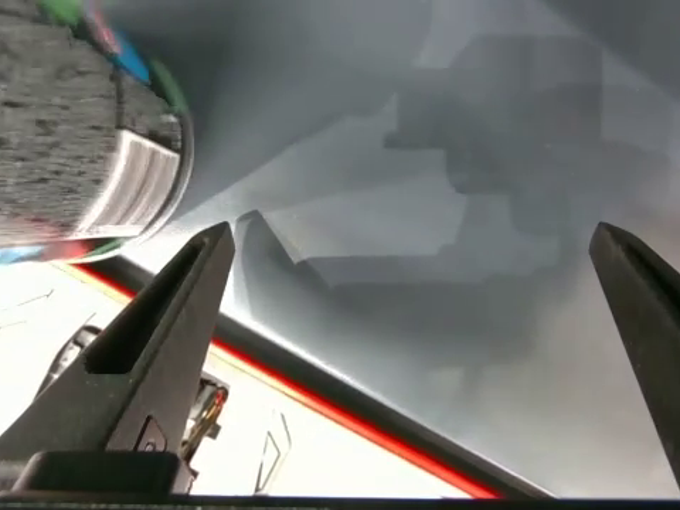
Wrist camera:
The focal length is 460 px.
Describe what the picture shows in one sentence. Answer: Two black gripper fingers reach over a shiny grey surface with shadows on it, with a blurry round container bearing a barcode-like label at the upper left and a red-edged border below.
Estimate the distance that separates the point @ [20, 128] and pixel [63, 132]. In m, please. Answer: 0.009m
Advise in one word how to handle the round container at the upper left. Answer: Gently
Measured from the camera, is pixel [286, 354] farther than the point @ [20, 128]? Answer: Yes
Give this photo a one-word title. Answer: Gripper
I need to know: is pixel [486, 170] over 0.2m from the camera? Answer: No
